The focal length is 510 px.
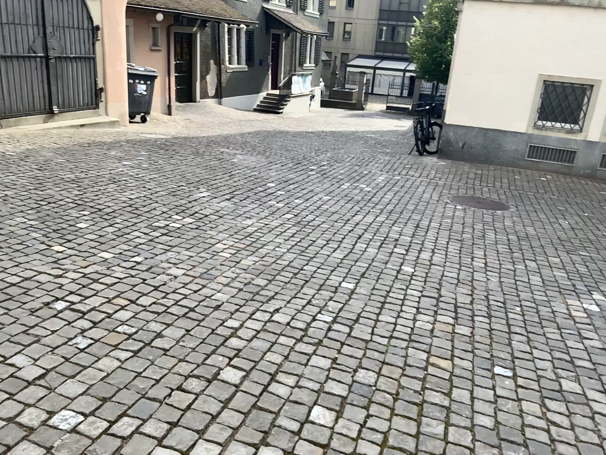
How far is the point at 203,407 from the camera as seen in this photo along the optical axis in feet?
6.95

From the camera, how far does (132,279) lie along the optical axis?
128 inches

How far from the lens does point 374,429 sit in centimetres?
213

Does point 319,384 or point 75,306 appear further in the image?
point 75,306

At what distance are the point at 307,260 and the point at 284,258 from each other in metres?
0.19

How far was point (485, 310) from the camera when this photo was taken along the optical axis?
345 cm

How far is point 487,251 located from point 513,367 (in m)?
2.18

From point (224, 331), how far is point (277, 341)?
288 mm

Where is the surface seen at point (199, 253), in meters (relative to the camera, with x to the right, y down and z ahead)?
(-0.76, 0.20, 3.87)

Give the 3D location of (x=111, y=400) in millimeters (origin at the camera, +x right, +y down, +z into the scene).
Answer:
(-772, 713, 2094)

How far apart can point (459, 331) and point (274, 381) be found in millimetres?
1314

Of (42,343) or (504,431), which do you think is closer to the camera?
(504,431)

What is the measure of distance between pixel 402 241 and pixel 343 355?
2.30m

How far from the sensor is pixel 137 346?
2.50m

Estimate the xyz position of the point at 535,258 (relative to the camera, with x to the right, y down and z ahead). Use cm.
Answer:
(221, 28, 473)

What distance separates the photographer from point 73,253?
3553 mm

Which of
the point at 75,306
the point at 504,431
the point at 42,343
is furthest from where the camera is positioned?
the point at 75,306

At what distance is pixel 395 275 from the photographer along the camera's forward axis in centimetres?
390

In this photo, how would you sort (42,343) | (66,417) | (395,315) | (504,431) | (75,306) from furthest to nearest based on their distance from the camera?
(395,315) → (75,306) → (42,343) → (504,431) → (66,417)

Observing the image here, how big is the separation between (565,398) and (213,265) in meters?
2.33

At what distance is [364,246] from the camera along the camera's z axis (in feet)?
14.8

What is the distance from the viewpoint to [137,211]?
15.6 feet
